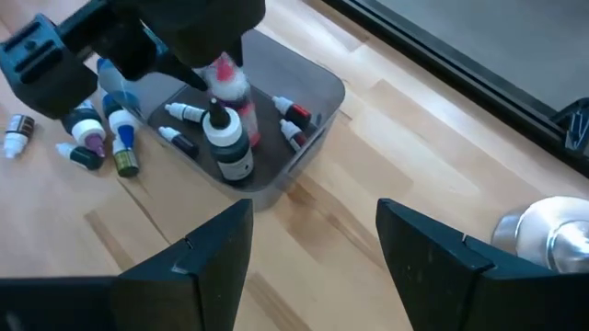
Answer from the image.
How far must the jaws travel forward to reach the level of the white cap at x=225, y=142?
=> About 12.1 cm along the axis.
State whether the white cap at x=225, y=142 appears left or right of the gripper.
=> That's left.
